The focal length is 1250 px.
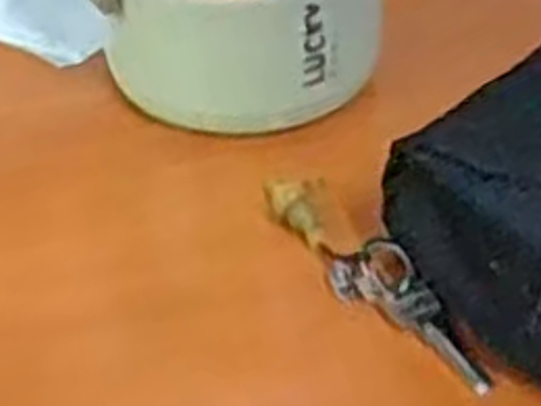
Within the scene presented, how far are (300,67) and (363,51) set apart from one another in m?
0.044

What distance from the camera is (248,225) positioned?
57.9cm

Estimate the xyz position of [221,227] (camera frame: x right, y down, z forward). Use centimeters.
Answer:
(-2.3, 1.1, 58.1)

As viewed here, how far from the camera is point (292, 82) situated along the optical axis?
1.973ft

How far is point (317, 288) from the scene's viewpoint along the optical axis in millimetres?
536

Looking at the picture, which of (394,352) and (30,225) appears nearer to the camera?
(394,352)

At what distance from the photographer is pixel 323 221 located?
561 mm

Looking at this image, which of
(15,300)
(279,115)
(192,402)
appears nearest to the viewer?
(192,402)

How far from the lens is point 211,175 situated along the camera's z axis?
0.617 m

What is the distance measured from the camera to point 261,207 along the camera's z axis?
1.928 ft

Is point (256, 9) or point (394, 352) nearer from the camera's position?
point (394, 352)

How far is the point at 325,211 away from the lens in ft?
1.859

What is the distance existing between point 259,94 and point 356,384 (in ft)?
0.550

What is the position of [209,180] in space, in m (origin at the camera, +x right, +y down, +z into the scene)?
(-0.030, -0.011, 0.614)

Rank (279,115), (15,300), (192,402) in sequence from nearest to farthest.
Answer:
(192,402) → (15,300) → (279,115)

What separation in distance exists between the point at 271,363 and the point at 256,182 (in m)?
0.122

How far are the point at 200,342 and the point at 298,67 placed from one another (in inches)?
5.87

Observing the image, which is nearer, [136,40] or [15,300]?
[15,300]

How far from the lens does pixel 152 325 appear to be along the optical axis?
1.750ft

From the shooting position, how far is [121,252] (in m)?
0.581

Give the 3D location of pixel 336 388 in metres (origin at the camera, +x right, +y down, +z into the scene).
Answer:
(0.025, 0.072, 0.502)

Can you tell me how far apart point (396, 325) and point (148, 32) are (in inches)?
7.81
